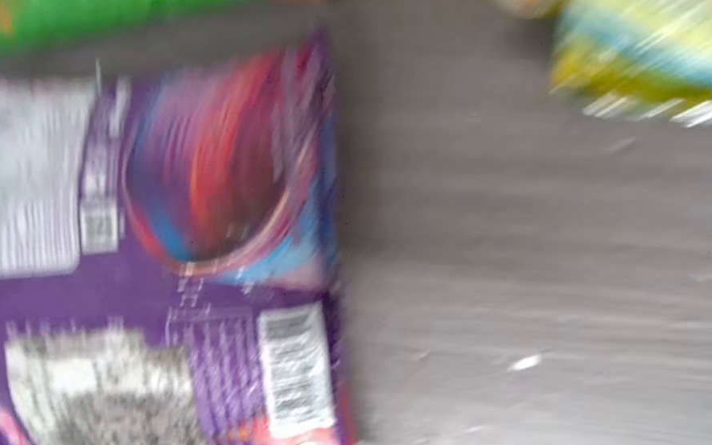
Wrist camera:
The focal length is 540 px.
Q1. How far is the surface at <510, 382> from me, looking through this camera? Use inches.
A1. 6.9

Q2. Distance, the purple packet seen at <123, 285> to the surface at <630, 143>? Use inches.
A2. 6.3

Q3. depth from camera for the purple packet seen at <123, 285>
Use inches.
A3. 6.5

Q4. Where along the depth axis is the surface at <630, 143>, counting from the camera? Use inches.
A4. 6.4

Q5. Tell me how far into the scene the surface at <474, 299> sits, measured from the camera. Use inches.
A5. 6.9

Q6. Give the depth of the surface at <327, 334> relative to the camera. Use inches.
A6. 6.5

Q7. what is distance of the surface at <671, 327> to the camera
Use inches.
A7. 6.4

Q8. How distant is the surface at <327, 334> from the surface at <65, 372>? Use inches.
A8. 3.2

